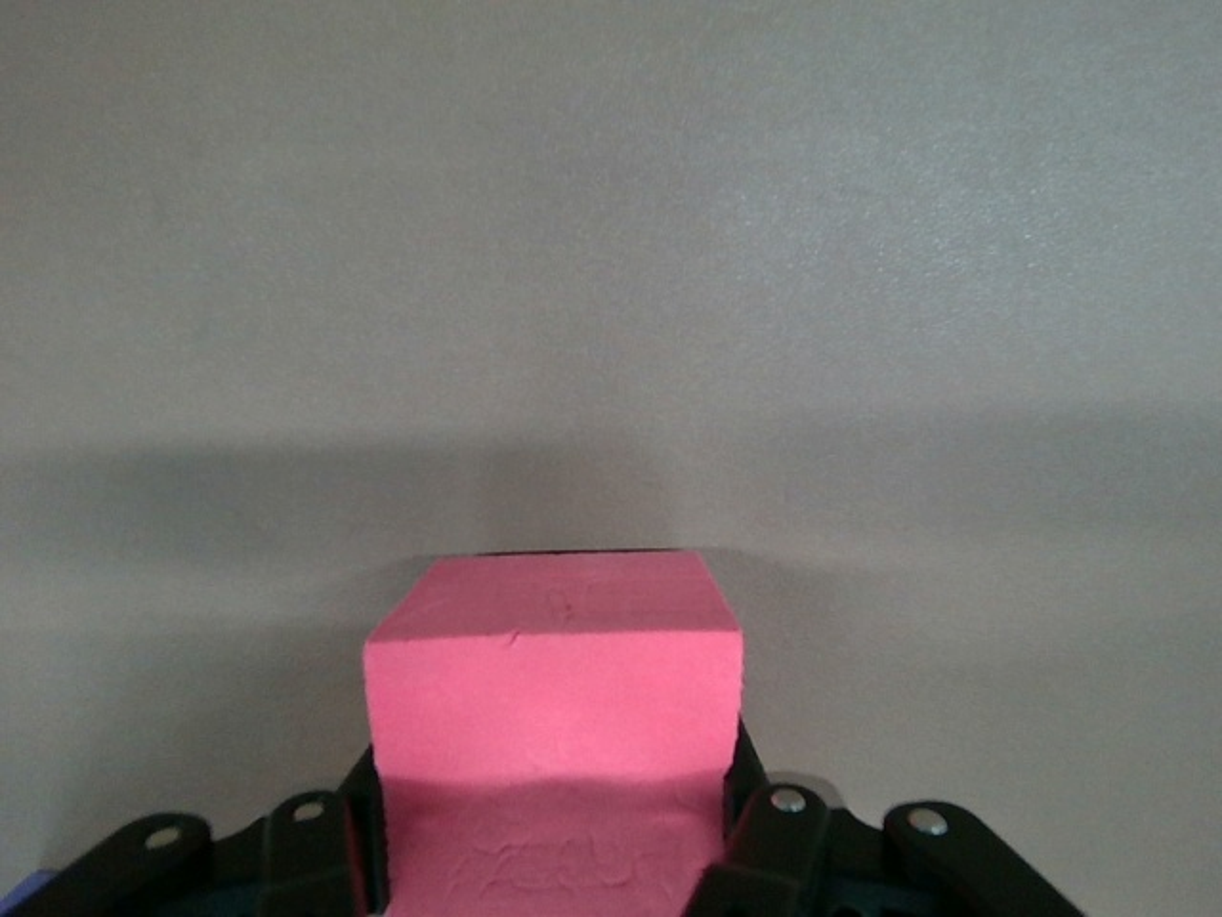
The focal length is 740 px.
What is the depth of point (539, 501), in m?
0.18
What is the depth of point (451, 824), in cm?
11.8
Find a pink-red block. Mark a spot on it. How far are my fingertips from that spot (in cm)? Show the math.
Where the fingertips would meet: pixel (567, 730), depth: about 16.4 cm
Pink-red block: pixel (554, 696), depth: about 11.5 cm
Forward = object depth - fingertip depth = 11.5 - 16.4 = -4.9 cm
Right of the fingertips: about 0.1 cm
Down from the fingertips: about -2.3 cm
Total distance = sqrt(forward^2 + right^2 + down^2) = sqrt((-4.9)^2 + 0.1^2 + (-2.3)^2) = 5.4 cm
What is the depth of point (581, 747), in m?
0.12
